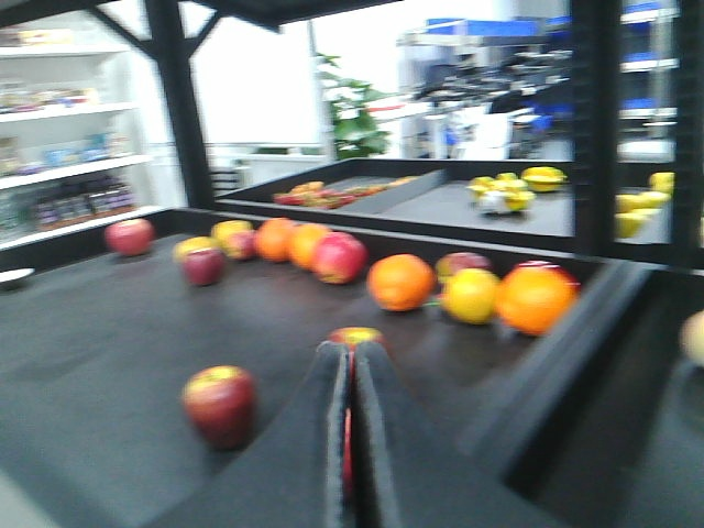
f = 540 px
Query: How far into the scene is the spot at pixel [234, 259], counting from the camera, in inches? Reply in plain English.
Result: From the viewpoint of this photo, the spot at pixel [234, 259] is 48.5in away.
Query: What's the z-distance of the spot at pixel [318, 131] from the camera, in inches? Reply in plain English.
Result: From where the picture was taken, the spot at pixel [318, 131] is about 80.6in away.
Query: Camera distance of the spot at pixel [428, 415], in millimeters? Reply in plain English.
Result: Relative to the camera, the spot at pixel [428, 415] sits at a depth of 605mm.
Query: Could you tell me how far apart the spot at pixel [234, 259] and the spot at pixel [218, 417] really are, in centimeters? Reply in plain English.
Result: In the real scene, the spot at pixel [234, 259] and the spot at pixel [218, 417] are separated by 71.5cm, point to point.
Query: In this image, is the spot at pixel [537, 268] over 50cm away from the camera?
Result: Yes
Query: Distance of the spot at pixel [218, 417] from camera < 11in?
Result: No
